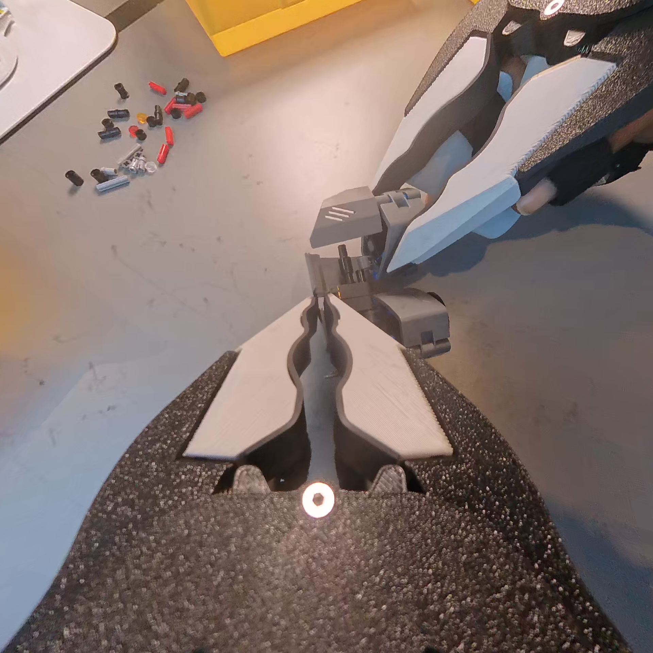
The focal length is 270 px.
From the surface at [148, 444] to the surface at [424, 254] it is 13.2 cm.
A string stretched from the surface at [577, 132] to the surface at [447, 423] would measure 11.0 cm.
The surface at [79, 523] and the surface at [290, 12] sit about 40.0 cm from each other.
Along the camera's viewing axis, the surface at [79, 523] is 15.2 cm out.
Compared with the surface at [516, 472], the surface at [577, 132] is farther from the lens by 3.4 cm.
